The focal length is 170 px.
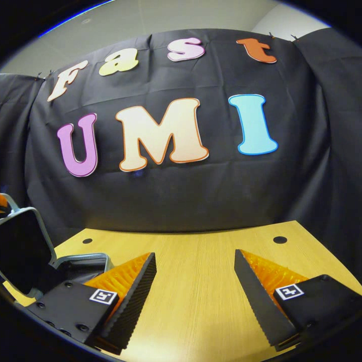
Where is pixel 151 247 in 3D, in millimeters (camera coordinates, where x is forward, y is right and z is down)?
(607, -127, 309)

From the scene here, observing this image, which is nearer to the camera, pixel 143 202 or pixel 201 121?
pixel 201 121

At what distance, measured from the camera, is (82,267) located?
403mm

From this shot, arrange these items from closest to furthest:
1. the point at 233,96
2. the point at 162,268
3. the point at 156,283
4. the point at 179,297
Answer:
1. the point at 179,297
2. the point at 156,283
3. the point at 162,268
4. the point at 233,96

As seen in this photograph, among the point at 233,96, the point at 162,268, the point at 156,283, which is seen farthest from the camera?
the point at 233,96

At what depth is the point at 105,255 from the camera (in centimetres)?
43.7

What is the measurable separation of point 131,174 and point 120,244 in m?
0.362

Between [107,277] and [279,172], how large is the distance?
687mm

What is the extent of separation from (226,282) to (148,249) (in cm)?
35.2

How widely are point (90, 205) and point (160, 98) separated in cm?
66.9

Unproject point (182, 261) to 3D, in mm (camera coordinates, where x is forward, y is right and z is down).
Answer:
(487, -1, 316)

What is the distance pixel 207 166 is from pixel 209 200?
15.7 cm

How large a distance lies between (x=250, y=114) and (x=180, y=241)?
67.1 centimetres

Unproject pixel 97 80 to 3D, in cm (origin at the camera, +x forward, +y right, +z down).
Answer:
(61.2, -46.5, -61.3)

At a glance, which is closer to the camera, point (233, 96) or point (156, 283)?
point (156, 283)

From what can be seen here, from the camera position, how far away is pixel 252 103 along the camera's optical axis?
56.3 cm

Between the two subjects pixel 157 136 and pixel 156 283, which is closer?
pixel 156 283

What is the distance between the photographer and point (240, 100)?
57.1 cm

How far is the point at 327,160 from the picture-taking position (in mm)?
540

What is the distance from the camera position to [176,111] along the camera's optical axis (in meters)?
0.621

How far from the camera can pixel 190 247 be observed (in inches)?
22.72

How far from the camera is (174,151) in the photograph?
2.067 ft

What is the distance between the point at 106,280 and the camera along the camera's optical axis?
8.8 centimetres
